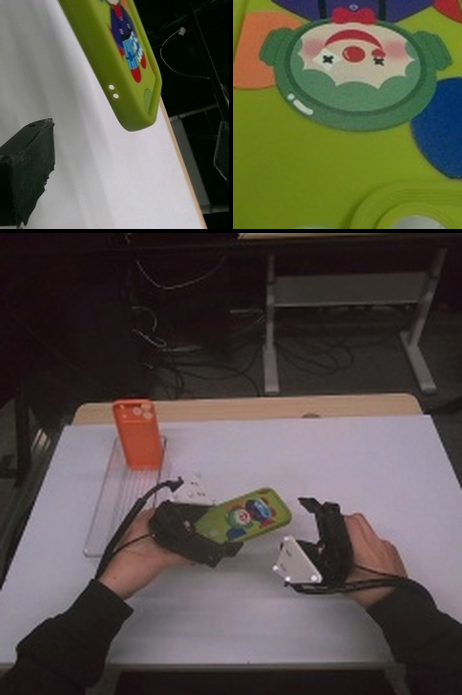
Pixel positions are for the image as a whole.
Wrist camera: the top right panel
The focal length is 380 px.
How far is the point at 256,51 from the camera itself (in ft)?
0.299

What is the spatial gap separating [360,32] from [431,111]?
28 millimetres

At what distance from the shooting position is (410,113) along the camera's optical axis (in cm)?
8.2

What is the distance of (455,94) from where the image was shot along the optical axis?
0.085 m

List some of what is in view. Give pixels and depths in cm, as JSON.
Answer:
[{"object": "case", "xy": [355, 134], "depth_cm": 7.8}]

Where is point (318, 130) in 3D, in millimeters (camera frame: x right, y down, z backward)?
(-6, 3, -78)

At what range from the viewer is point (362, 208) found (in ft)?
0.224

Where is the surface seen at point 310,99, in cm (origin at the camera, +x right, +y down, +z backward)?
(-0.8, -0.3, -8.3)

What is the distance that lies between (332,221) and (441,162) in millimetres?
25

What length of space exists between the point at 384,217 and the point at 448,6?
63 mm

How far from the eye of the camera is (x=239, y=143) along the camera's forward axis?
0.251 ft

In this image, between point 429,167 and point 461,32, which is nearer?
point 429,167

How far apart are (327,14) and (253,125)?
3.8cm

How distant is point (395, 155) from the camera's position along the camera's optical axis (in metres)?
0.076

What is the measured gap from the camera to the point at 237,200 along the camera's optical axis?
7.0 cm

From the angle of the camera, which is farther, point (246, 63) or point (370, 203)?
point (246, 63)

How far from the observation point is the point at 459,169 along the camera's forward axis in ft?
0.247
